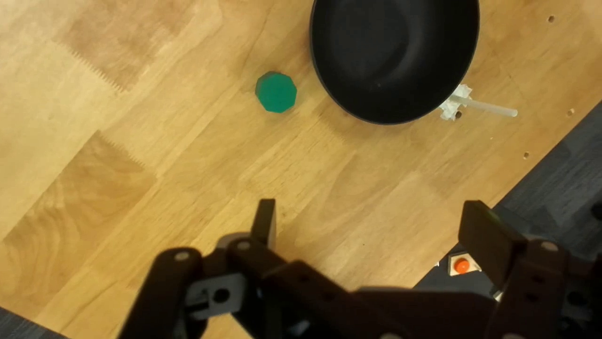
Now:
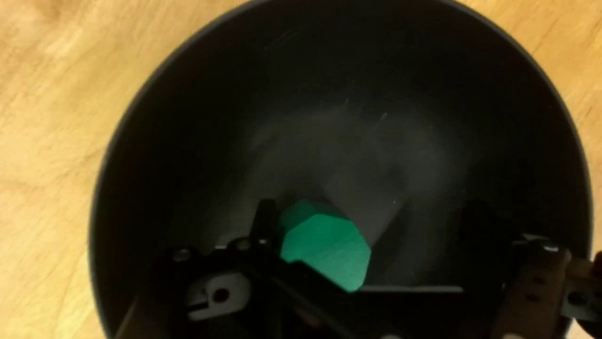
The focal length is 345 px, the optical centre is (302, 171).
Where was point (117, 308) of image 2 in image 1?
[312, 41]
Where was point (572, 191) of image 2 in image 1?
[469, 32]
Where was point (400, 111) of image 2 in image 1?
out of view
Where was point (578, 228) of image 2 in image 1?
[468, 47]
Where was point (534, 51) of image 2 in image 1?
out of view
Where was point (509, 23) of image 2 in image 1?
out of view
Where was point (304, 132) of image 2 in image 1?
out of view
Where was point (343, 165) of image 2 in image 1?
[379, 18]
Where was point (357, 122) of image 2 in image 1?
out of view
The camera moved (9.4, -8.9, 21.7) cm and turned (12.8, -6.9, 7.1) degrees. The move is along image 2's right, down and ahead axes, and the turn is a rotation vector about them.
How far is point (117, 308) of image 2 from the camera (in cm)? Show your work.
Match in image 1: (312, 41)
Lens distortion: small
With the camera's turn undone = (312, 41) rotated by (-12.8, 6.9, -7.1) degrees = (341, 120)
Disparity in x = 341 − 117 = 224 px
Pixels from centre = 341 − 302 = 39 px
Depth = (focal length × move right − pixels from centre × move ahead) / disparity = (345 × 9.4 − 39 × 21.7) / 224 = (3243 − 846.3) / 224 = 2396.7 / 224 = 10.7 cm
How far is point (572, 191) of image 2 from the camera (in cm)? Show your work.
Match in image 1: (469, 32)
Lens distortion: small
With the camera's turn undone = (469, 32) rotated by (-12.8, 6.9, -7.1) degrees = (495, 88)
Disparity in y = 88 − 191 = -103 px
Pixels from centre = 88 − 171 = -83 px
Depth = (focal length × move down − pixels from centre × move ahead) / disparity = (345 × (-8.9) − (-83) × 21.7) / (-103) = (-3070.5 − (-1801.1)) / (-103) = -1269.4 / (-103) = 12.3 cm
